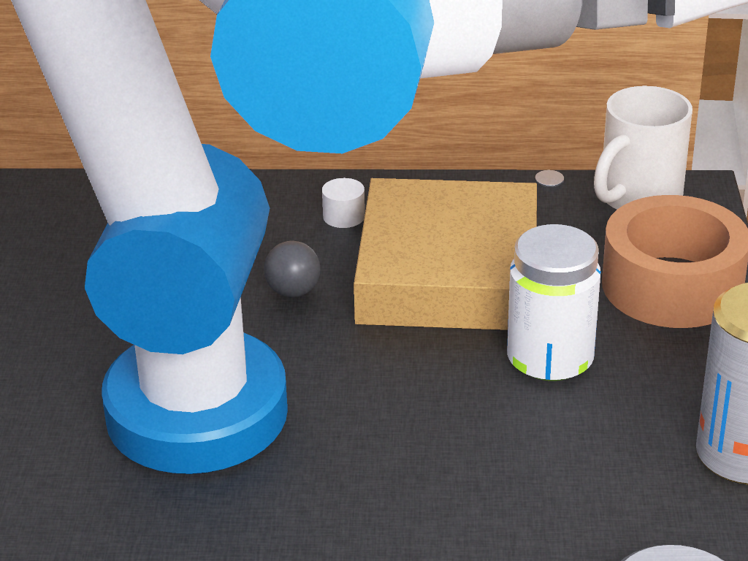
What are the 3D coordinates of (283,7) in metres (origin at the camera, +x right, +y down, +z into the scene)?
(-0.039, -0.119, 0.726)

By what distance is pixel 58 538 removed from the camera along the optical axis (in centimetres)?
105.6

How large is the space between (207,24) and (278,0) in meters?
0.910

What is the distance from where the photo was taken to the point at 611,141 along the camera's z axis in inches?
51.38

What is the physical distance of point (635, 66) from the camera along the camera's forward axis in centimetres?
162.9

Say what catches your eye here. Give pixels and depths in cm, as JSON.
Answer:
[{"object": "coin", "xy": [549, 178], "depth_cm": 139.1}, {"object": "ball", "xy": [291, 269], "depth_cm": 123.5}]

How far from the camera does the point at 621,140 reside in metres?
1.304

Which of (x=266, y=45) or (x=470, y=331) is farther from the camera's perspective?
(x=470, y=331)

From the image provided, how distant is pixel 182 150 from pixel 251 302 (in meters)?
0.269

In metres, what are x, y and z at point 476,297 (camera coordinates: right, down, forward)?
(0.075, 0.013, 1.210)

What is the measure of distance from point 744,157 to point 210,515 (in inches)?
59.09

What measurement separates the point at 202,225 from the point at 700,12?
341 millimetres

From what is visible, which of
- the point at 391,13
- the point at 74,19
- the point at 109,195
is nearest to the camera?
the point at 391,13

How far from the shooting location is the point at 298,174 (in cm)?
140.7

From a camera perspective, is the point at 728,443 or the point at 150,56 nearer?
the point at 150,56

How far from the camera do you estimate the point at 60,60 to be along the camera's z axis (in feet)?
3.146

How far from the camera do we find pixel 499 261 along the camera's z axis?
4.037 ft

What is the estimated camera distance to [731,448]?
1.069 m
